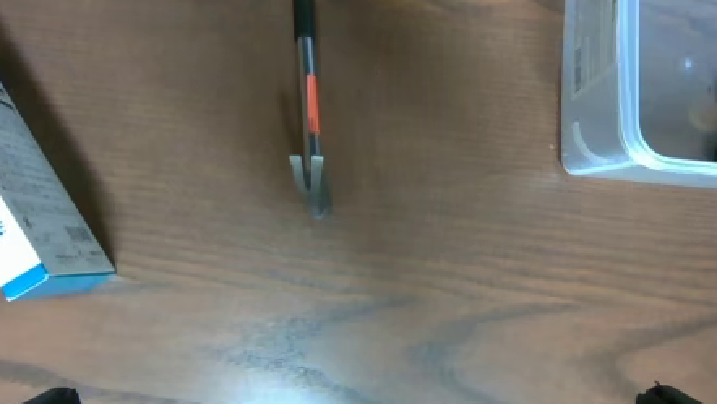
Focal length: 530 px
the point at (62, 96) depth value (mm):
320
camera depth of the point at (500, 83) (mm):
335
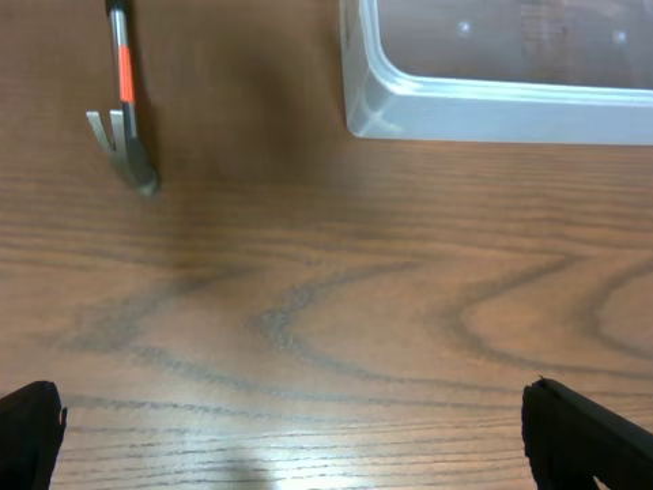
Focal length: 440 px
the point at (506, 112) depth value (mm):
225
camera depth of the point at (418, 331) (mm):
277
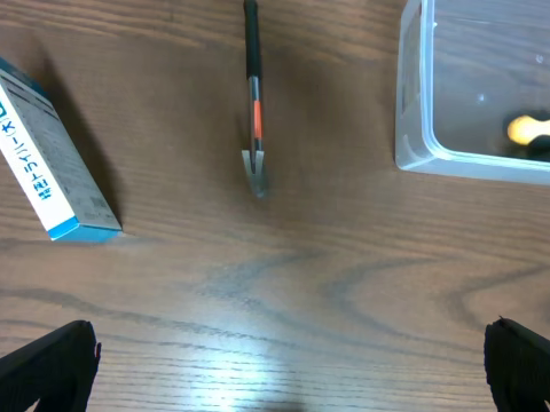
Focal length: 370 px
the point at (195, 238) depth value (mm):
331
camera depth of the point at (378, 296) (mm):
327
